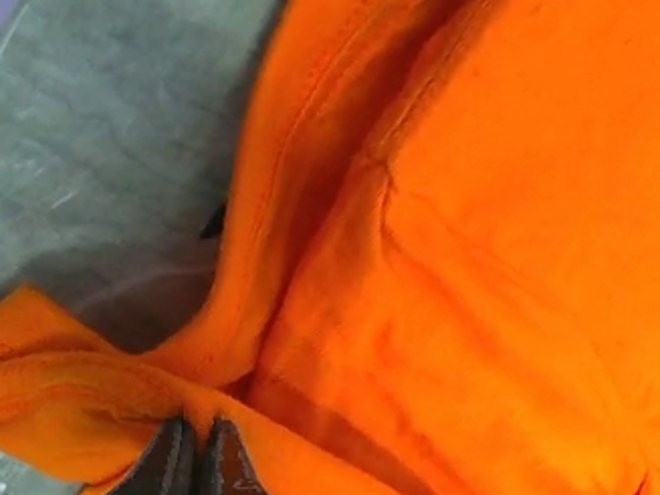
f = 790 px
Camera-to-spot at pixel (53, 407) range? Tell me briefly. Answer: Looks like 16.5 centimeters.
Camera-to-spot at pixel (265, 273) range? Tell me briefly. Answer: Looks like 18.6 centimeters.
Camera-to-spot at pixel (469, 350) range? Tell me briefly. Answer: Looks like 22.0 centimeters.
